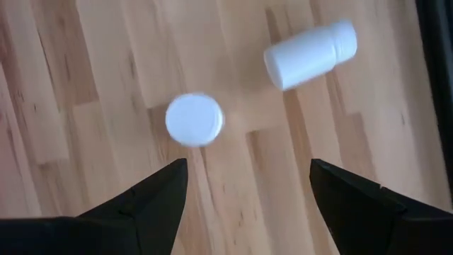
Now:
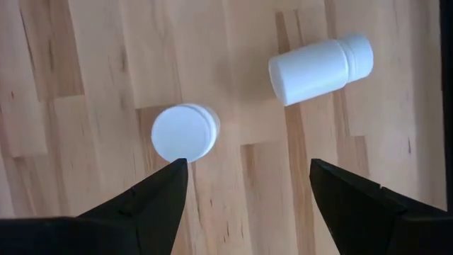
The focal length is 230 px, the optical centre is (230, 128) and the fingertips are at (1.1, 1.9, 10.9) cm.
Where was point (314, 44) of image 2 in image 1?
[303, 33]
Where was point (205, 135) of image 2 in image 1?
[213, 120]
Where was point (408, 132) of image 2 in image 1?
[400, 106]
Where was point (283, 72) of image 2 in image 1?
[277, 59]
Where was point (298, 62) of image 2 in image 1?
[290, 51]
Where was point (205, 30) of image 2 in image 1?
[203, 30]
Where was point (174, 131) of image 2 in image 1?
[186, 117]
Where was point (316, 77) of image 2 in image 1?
[307, 61]
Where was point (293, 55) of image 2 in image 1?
[285, 45]
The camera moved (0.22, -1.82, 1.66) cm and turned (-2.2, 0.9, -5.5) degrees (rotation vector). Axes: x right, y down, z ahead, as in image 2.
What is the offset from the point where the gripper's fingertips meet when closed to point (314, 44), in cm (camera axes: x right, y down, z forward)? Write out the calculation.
Same point in image 1: (303, 33)
Lens distortion: small
With the camera's turn undone = (303, 33) rotated by (2.2, -0.9, 5.5) degrees = (309, 30)
Shift in y = 30 - 44 = -14 px
Pixels from centre = 30 - 128 = -98 px
Depth = (focal length * move down - pixels from centre * move ahead) / shift = (230 * (-1.82) - (-98) * 1.66) / (-14) = (-418.6 - (-162.68)) / (-14) = -255.92 / (-14) = 18.3 cm
Right of the camera = (x - centre x) * depth / focal length = (314 - 230) * 18.3 / 230 = 6.7 cm
Down from the camera = (y - centre y) * depth / focal length = (44 - 128) * 18.3 / 230 = -6.7 cm
Offset = (right, down, depth) - fingertips = (6.7, -6.7, 18.3) - (1.1, 1.9, 10.9) = (5.6, -8.6, 7.4) cm
Would closing now pinch that exact spot? no
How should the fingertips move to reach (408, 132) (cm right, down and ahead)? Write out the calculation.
Same point in image 1: (400, 106)
Lens distortion: small
With the camera's turn undone = (400, 106) rotated by (2.2, -0.9, 5.5) degrees = (397, 113)
Shift in y = 113 - 132 = -19 px
Pixels from centre = 113 - 128 = -15 px
Depth = (focal length * move down - pixels from centre * move ahead) / shift = (230 * (-1.82) - (-15) * 1.66) / (-19) = (-418.6 - (-24.9)) / (-19) = -393.7 / (-19) = 20.7 cm
Right of the camera ≈ 16.2 cm
Down from the camera ≈ 0.4 cm
Offset = (right, down, depth) - fingertips = (16.2, 0.4, 20.7) - (1.1, 1.9, 10.9) = (15.1, -1.5, 9.8) cm
Would closing now pinch that exact spot? no
